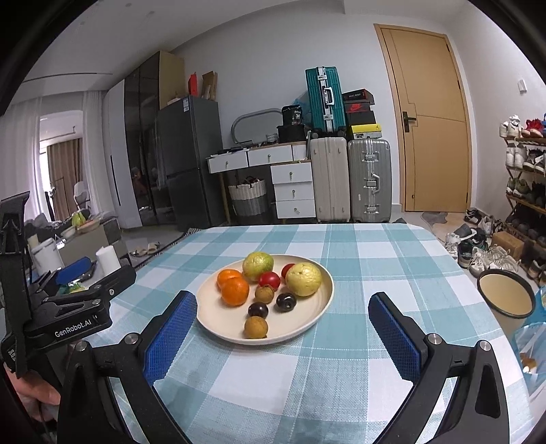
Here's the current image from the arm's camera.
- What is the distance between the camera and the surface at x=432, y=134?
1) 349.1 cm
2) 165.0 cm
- 2
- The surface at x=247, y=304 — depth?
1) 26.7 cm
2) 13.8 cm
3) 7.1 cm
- 1
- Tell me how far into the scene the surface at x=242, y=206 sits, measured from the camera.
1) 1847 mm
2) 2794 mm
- 1
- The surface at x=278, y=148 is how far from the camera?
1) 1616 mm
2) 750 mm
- 1
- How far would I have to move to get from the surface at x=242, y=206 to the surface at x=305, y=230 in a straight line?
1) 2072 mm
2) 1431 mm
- 2
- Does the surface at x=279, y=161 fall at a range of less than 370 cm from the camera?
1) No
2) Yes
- 2
